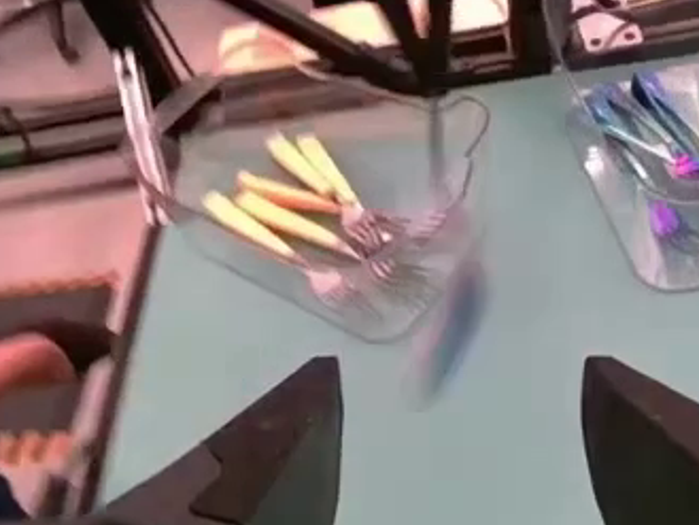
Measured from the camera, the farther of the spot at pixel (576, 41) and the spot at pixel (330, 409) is the spot at pixel (576, 41).
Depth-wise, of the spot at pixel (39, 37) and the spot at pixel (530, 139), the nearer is the spot at pixel (530, 139).
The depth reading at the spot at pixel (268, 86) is 705 mm.
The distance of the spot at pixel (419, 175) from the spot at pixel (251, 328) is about 194 mm.
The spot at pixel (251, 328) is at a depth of 543 mm.
